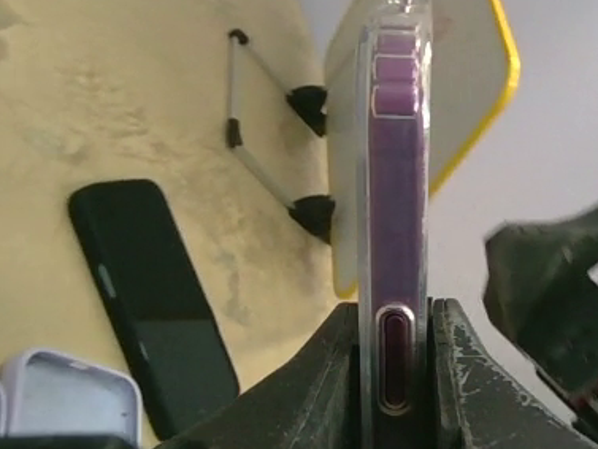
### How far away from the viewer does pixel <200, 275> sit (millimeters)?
About 481 mm

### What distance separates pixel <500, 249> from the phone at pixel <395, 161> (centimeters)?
About 17.1 cm

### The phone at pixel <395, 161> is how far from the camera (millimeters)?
About 97 mm

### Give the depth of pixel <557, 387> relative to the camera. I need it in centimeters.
About 28.2 cm

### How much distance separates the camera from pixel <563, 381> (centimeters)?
About 27.9 cm

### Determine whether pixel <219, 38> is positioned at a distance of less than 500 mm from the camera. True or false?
False

